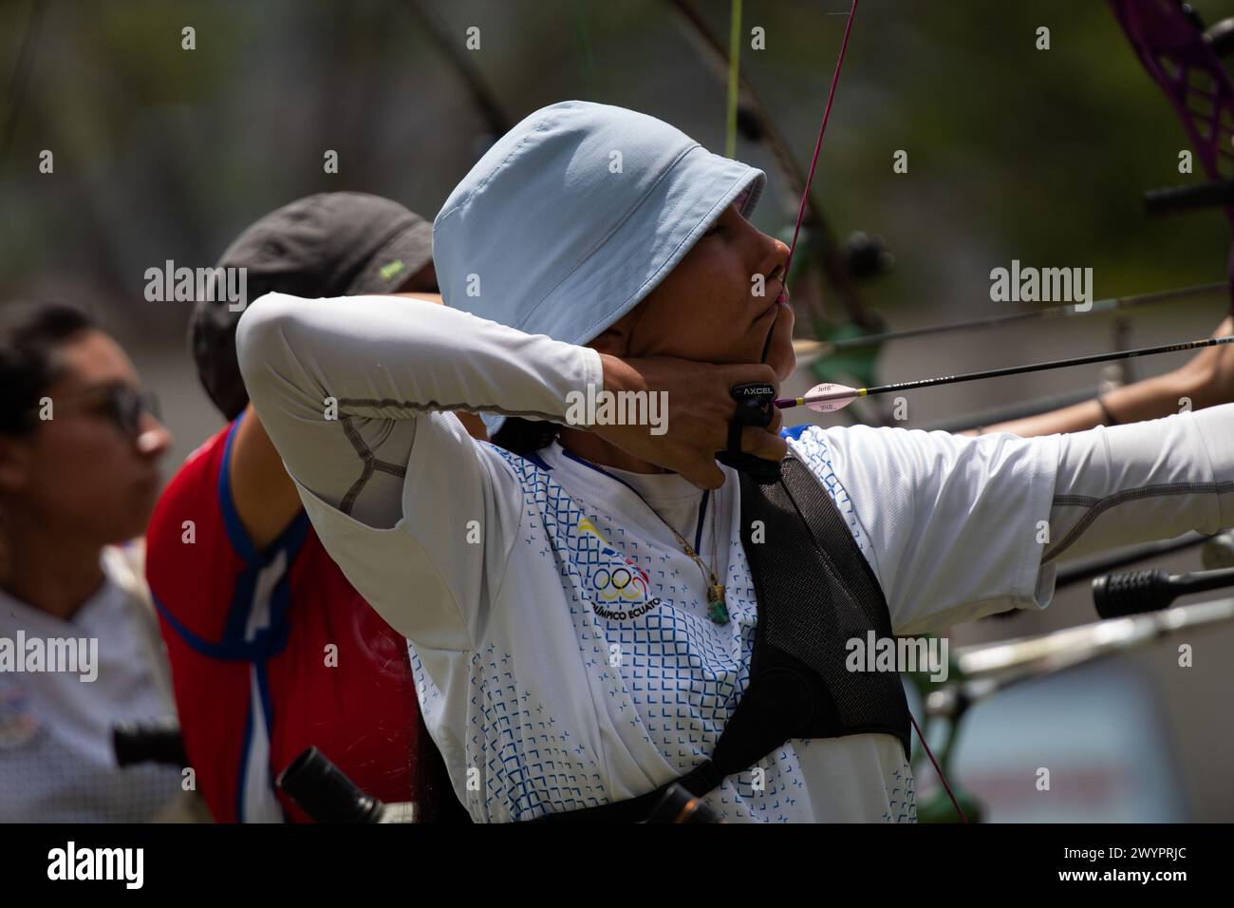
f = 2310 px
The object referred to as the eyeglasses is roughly 0.15 meters long.
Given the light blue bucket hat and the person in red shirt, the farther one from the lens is the person in red shirt.
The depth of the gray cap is 2.10 meters.
